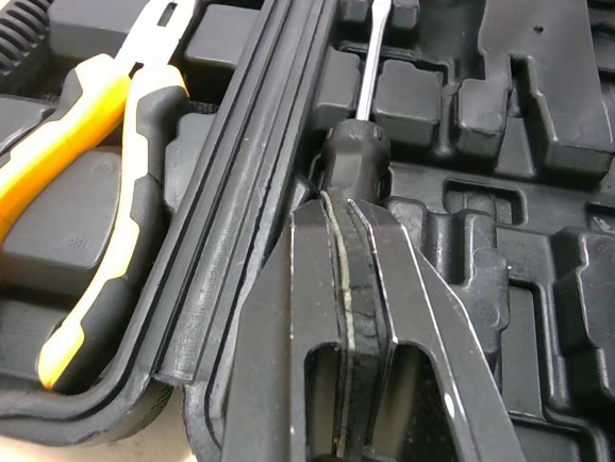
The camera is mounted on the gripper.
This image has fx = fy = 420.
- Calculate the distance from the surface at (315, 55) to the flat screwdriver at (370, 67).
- about 2.1 cm
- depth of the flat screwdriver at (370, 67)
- about 14.3 cm
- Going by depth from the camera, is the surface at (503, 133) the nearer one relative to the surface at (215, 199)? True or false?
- false
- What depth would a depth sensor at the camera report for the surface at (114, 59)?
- about 13.5 cm
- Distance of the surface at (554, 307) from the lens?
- about 10.9 cm
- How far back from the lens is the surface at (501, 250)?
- about 11.9 cm
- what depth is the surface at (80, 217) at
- about 11.3 cm
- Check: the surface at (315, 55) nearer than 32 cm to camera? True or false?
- true
